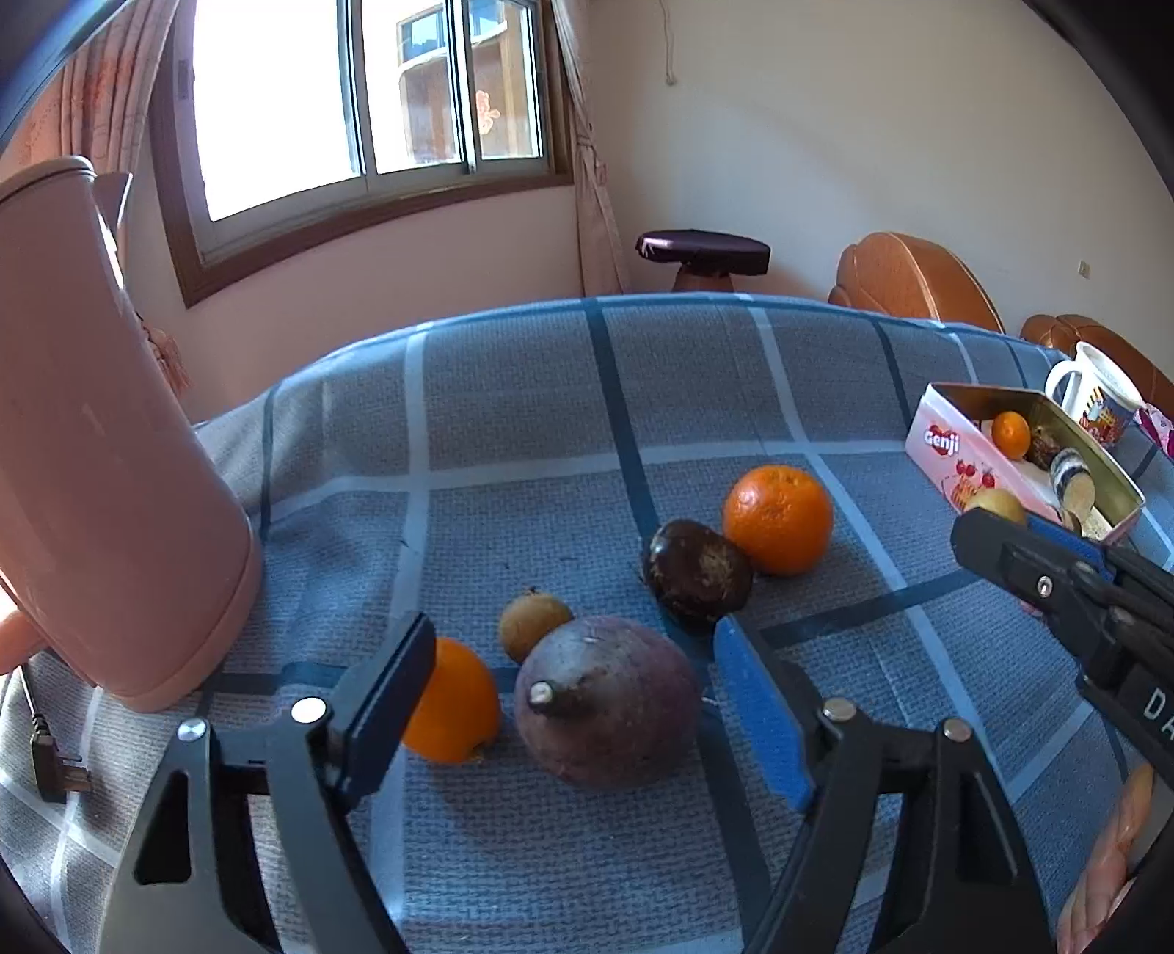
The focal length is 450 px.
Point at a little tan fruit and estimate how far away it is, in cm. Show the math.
Position in the image: (533, 624)
Edges: (500, 645), (556, 597)
Size in pixels = sqrt((556 - 500)^2 + (645 - 597)^2) = 74 px
Actual size: about 2.5 cm
Depth = focal length * actual size / size in pixels = 450 * 2.5 / 74 = 15.2 cm
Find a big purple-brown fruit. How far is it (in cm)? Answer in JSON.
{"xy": [606, 709], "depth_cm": 9.6}
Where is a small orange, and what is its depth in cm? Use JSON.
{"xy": [452, 701], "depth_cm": 11.2}
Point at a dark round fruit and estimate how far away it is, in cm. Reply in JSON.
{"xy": [698, 577], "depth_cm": 14.4}
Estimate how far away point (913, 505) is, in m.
0.197
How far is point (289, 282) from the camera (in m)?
0.780
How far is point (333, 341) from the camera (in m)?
0.961
